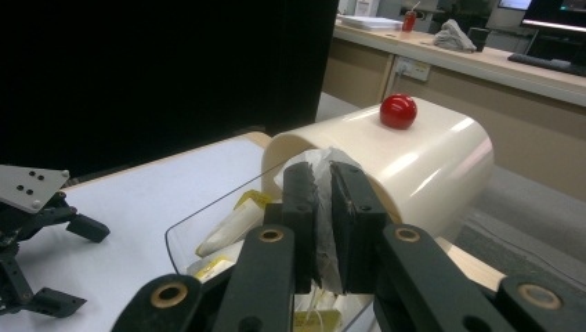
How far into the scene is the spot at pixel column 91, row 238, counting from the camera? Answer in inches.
14.1 in.
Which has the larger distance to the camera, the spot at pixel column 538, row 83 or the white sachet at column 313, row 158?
The spot at pixel column 538, row 83.
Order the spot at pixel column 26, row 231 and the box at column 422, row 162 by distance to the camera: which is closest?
The box at column 422, row 162.
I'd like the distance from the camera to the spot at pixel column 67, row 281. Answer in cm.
31.7 cm.
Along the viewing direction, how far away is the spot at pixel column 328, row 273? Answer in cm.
8.9 cm.
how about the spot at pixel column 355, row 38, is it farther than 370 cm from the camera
Nope.
